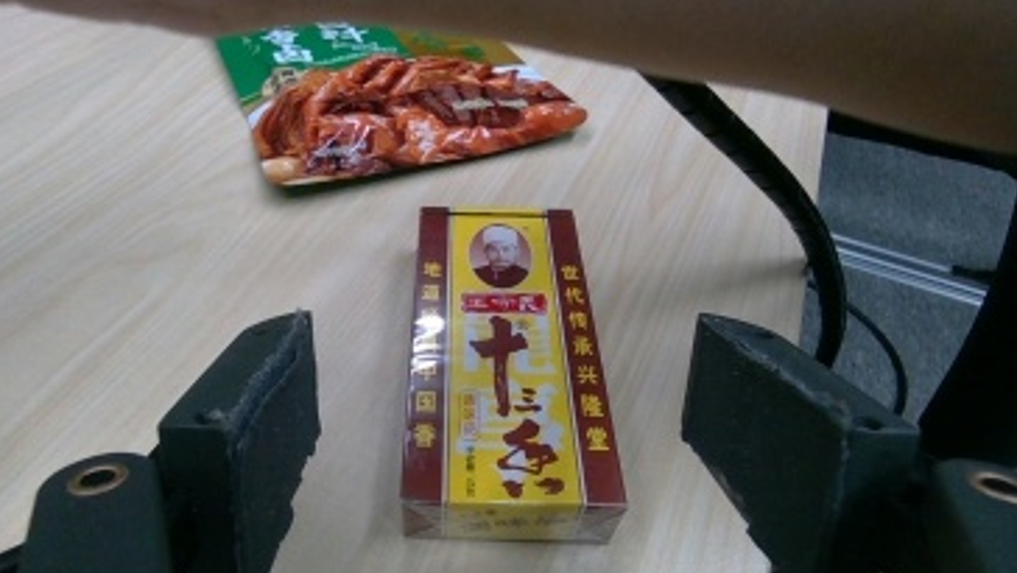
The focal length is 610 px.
<question>From the camera's point of view, is the yellow-and-maroon spice box or the green packet farther away?</question>
<answer>The green packet is the farther one.</answer>
<question>How far does the yellow-and-maroon spice box near <512, 470> sit from the green packet near <370, 99> (m)? A rough figure will do.</question>
<answer>~0.22 m</answer>
<question>Any idea how wide the yellow-and-maroon spice box is (m)? A rough figure will do.</question>
<answer>Around 0.06 m across.</answer>
